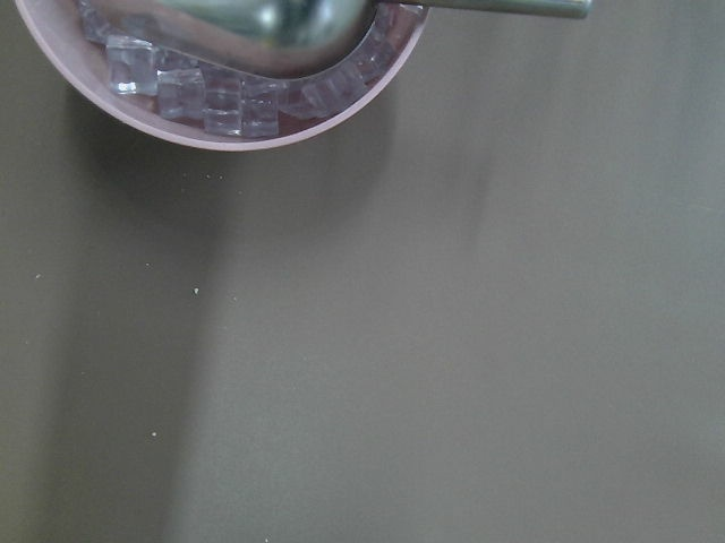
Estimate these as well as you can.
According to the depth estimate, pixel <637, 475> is 38 centimeters from the camera.
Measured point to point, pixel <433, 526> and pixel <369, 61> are 31 centimeters apart.
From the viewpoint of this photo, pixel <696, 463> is 38 centimeters away.
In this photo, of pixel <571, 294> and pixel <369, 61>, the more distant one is pixel <571, 294>.
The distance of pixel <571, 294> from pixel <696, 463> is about 16 centimeters.
